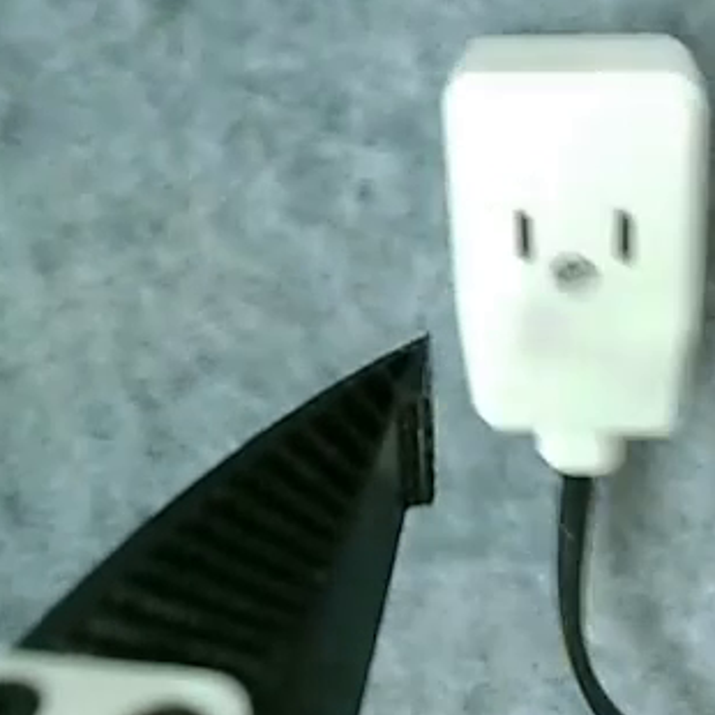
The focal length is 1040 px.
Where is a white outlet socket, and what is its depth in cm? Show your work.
Location: (570, 217)
Opposite edges: (574, 38), (574, 427)
Size in the image = 427 - 38 = 389 px
Real size ≈ 4.9 cm
Depth = focal length × real size / size in the image = 1040 × 4.9 / 389 = 13.1 cm
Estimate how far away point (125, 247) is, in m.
0.145
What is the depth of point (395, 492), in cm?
11.7
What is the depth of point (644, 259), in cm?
12.1
